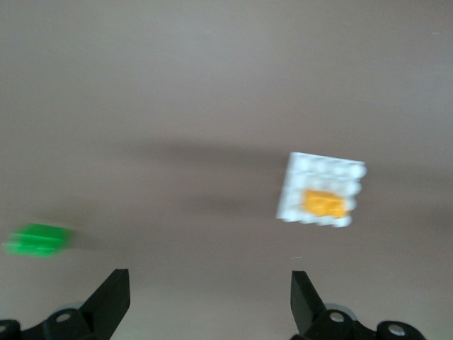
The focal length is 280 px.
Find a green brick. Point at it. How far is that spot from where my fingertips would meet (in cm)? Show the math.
Where the fingertips would meet: pixel (211, 276), depth ≈ 16.4 cm
Green brick: pixel (38, 239), depth ≈ 45.0 cm
Ahead = object depth - fingertip depth = 45.0 - 16.4 = 28.6 cm
Right of the fingertips ≈ -30.5 cm
Down from the fingertips ≈ 4.8 cm
Straight-line distance = sqrt(ahead^2 + right^2 + down^2) = sqrt(28.6^2 + (-30.5)^2 + 4.8^2) = 42.1 cm
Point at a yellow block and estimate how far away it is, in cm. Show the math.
Position in the image: (325, 203)
Edge pixels: (323, 216), (327, 192)
Size in pixels = sqrt((327 - 323)^2 + (216 - 192)^2) = 24 px
Real size ≈ 4.8 cm
Depth = focal length * real size / size in pixels = 280 * 4.8 / 24 = 56.0 cm
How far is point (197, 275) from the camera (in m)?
0.541
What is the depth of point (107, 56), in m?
0.417
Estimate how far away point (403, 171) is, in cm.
50.8
